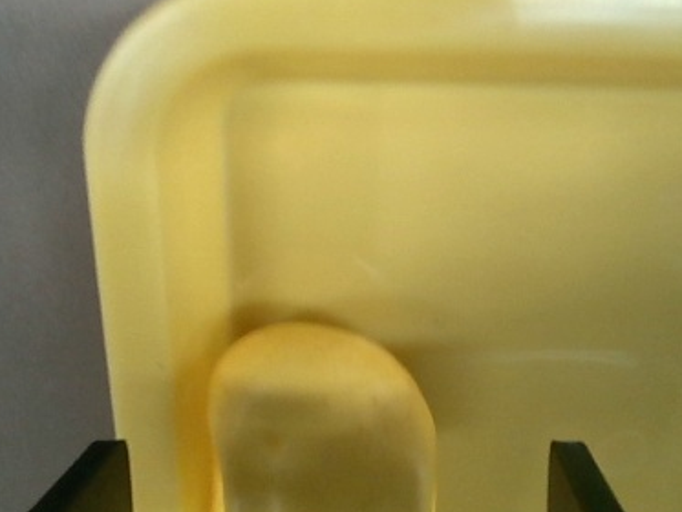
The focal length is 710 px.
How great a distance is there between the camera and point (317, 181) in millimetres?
179

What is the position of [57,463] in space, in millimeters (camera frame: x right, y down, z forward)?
(-81, 59, 212)

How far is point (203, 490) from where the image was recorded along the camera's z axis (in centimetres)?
21.0

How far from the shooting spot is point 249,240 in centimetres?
18.5

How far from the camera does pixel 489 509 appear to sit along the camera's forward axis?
8.44 inches

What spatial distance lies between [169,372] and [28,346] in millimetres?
42

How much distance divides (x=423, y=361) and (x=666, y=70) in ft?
0.324

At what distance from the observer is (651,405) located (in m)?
0.202

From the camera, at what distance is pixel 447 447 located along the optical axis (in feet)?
0.678

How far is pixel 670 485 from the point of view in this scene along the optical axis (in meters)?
0.211

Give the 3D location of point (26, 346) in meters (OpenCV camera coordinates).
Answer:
(-0.085, 0.024, 0.198)

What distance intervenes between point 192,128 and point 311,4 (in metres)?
0.043

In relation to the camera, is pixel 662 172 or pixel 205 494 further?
pixel 205 494

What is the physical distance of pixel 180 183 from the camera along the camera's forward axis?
17.8 centimetres

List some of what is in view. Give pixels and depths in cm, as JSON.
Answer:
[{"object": "potato", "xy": [320, 478], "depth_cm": 17.1}, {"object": "tray", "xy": [564, 41], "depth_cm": 16.3}]

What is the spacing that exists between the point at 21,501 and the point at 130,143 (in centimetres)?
11.8

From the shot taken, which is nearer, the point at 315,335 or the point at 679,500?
the point at 315,335

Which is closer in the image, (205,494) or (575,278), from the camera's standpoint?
(575,278)
